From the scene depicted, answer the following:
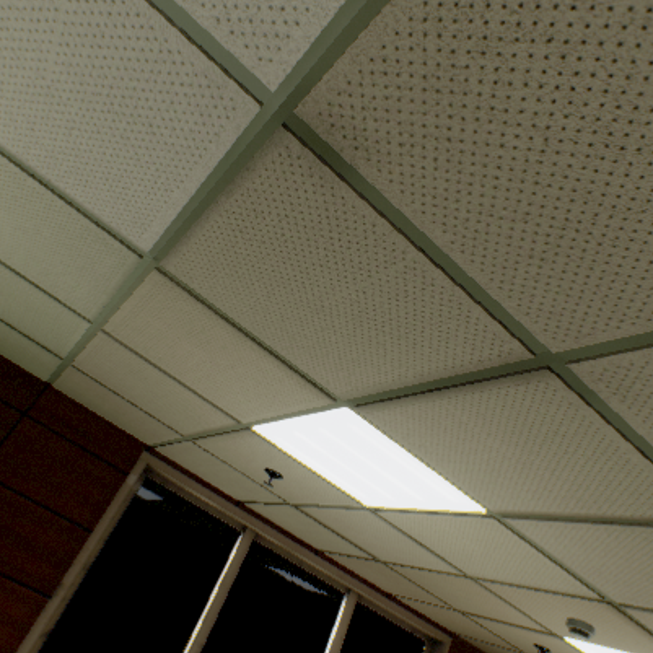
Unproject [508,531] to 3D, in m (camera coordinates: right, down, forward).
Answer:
(0.92, 1.03, 2.71)

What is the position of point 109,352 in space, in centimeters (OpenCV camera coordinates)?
(-125, 14, 301)

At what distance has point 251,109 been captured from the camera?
1176 millimetres

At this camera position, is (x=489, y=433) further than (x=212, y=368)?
No

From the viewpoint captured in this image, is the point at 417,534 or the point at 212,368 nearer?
the point at 212,368

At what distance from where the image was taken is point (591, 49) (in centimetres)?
81

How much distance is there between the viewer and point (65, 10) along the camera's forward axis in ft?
3.79

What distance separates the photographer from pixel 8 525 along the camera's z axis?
3982 mm

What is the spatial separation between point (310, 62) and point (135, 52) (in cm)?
44

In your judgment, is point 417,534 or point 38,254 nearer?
point 38,254

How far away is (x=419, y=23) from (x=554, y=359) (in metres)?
0.99

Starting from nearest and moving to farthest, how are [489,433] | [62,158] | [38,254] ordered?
[62,158], [489,433], [38,254]

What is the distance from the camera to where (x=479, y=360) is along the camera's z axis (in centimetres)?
161

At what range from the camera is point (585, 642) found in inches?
155

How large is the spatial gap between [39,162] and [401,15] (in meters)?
1.36

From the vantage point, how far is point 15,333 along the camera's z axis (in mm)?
3494

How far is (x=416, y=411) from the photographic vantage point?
2055mm

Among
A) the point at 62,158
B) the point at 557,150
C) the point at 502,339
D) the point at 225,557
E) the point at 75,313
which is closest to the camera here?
the point at 557,150

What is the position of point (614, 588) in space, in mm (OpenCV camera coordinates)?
(1474, 1334, 2751)

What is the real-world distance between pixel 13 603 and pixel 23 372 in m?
1.71

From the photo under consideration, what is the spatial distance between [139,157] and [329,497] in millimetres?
2725

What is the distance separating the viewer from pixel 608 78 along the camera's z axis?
84cm

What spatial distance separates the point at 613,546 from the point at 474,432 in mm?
943
